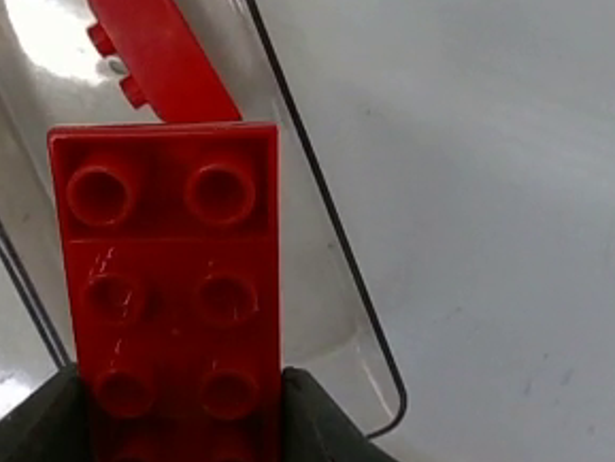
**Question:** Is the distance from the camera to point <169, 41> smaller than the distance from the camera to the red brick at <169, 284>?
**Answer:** No

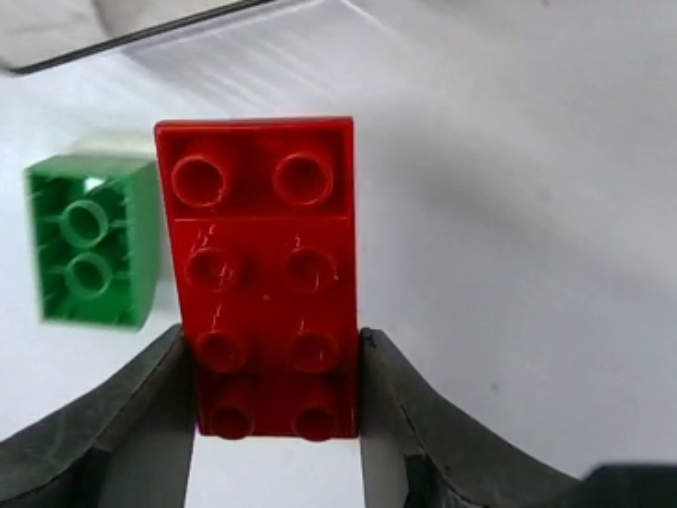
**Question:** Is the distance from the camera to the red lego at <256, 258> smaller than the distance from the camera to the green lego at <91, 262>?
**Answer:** Yes

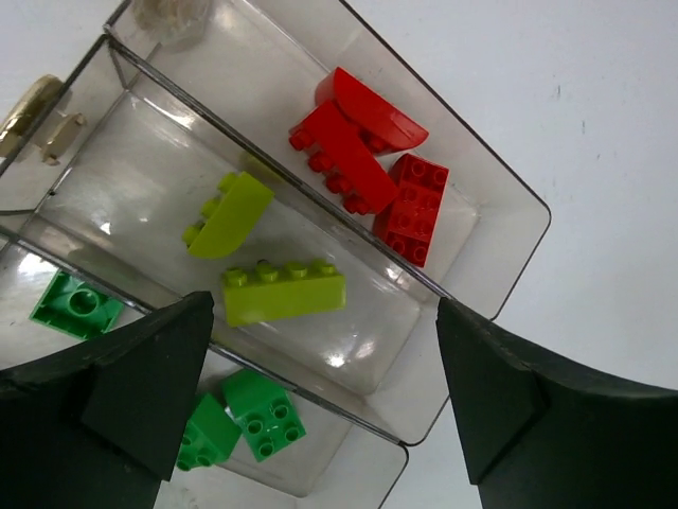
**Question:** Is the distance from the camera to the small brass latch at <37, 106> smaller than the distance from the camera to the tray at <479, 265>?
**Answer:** Yes

